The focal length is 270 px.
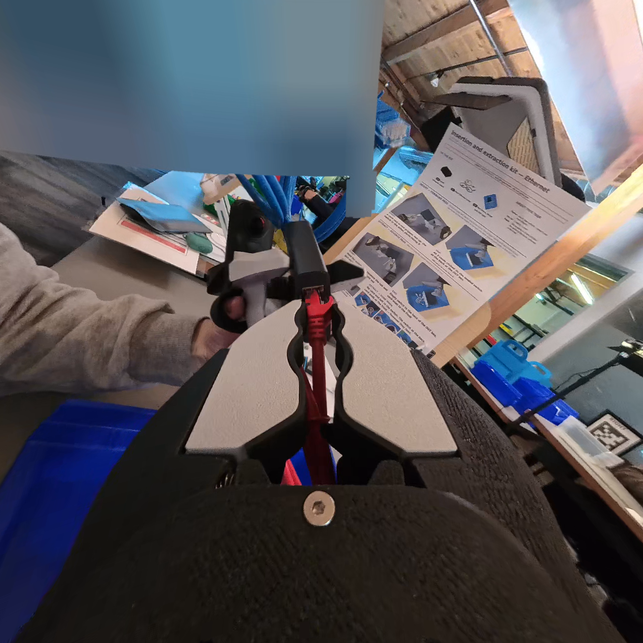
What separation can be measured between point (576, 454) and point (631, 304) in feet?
9.517

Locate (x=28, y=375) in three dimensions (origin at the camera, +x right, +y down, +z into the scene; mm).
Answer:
(-282, 52, 260)

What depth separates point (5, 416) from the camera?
0.261m

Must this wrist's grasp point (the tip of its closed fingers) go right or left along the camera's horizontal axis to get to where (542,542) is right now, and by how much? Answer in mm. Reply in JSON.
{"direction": "right", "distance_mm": 41}

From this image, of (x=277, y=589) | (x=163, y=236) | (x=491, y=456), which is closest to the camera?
(x=277, y=589)

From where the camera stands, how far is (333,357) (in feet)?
2.535

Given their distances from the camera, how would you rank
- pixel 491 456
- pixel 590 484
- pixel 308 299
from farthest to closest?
pixel 590 484 > pixel 308 299 > pixel 491 456

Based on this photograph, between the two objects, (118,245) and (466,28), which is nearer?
(118,245)

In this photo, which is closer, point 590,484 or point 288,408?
point 288,408

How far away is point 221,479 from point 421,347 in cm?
51.0

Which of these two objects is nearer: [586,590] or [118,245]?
[586,590]

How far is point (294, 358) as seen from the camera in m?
0.095

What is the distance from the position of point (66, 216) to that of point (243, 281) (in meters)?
2.152

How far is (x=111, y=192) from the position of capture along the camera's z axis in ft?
6.926

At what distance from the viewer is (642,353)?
1.120m

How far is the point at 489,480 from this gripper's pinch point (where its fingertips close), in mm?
103

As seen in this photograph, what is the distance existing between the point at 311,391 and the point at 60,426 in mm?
244

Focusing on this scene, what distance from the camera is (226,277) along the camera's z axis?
18.3cm

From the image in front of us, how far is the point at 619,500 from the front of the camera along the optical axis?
3.563 feet

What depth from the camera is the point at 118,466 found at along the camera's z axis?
6.1 cm

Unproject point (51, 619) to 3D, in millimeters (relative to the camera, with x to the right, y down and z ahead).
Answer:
(-41, 45, 41)

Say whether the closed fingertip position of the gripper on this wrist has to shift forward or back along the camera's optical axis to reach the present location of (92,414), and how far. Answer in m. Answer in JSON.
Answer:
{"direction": "forward", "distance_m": 0.082}

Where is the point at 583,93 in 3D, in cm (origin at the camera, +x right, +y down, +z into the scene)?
(177.9, -154.8, 182.9)

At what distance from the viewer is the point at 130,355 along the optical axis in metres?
0.284

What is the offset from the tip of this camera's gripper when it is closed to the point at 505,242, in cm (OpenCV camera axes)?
(35.2, -14.2, 37.1)

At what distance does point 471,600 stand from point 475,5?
4.010 m

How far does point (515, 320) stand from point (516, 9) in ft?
14.528
